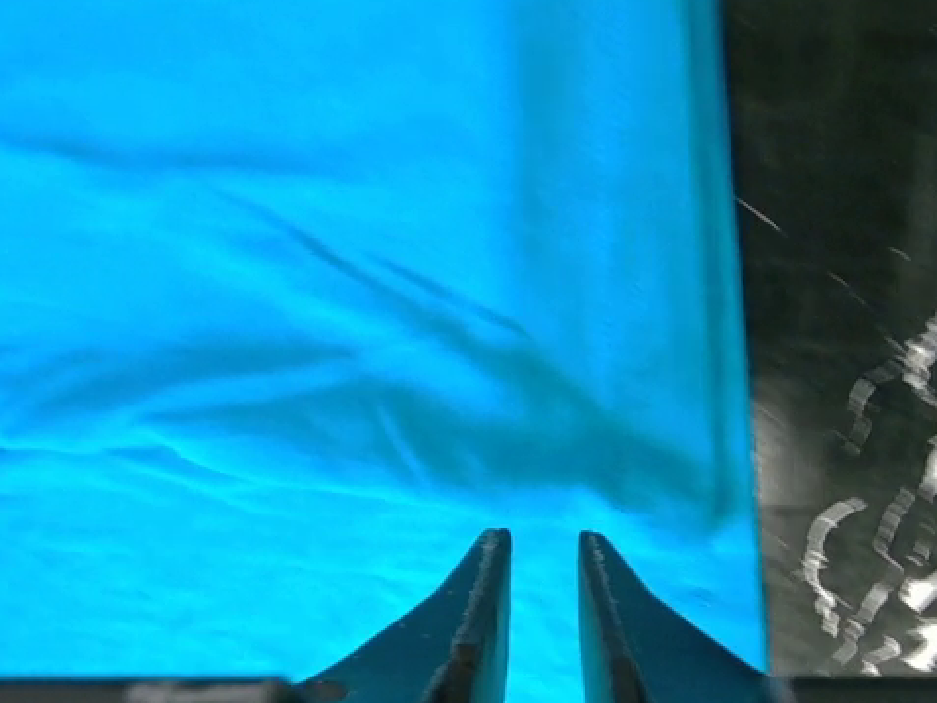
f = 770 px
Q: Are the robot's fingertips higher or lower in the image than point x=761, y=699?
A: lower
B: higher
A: B
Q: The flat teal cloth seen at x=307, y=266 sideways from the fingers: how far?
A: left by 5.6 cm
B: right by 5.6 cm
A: A
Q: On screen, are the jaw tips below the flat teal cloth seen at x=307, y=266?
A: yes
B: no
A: A
